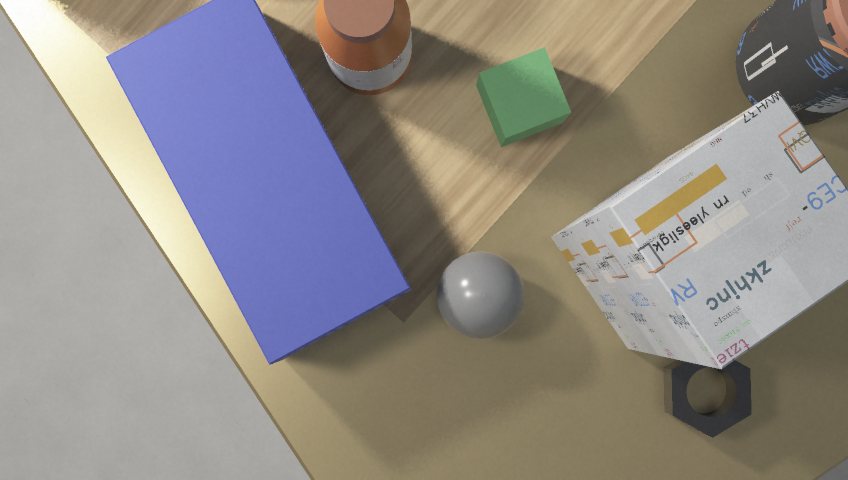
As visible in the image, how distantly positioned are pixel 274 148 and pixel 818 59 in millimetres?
241

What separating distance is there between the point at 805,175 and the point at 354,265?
215 mm

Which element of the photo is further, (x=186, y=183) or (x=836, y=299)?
(x=836, y=299)

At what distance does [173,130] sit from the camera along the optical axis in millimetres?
561

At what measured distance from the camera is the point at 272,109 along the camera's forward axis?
1.843ft

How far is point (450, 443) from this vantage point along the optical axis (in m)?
0.612

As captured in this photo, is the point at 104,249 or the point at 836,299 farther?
the point at 104,249

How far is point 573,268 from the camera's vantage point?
61.3 cm

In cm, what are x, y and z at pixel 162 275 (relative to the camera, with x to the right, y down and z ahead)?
(-28.8, 3.9, 134.2)

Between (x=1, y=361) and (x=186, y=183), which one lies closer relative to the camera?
(x=186, y=183)

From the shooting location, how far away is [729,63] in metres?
0.622

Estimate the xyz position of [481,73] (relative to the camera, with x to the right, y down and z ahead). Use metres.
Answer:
(0.028, -0.080, 0.587)

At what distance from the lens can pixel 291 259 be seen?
0.558 metres

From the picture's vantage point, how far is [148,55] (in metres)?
0.563

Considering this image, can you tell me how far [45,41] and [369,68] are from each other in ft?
0.605

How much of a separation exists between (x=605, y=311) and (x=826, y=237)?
19.0cm

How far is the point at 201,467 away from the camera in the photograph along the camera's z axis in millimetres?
1331
